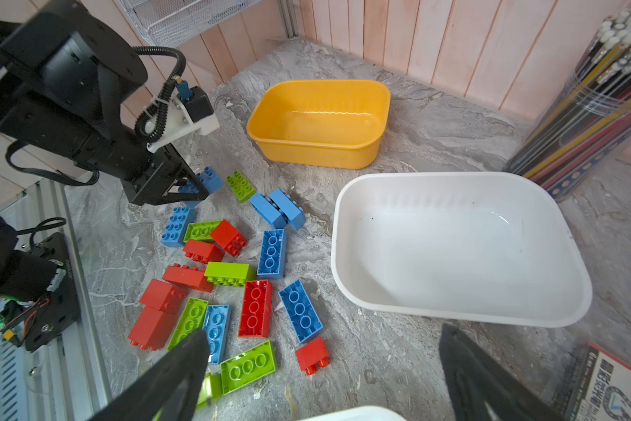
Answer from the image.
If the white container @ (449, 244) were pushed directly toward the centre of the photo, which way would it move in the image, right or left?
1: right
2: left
2
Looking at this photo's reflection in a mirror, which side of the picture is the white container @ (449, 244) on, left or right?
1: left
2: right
1
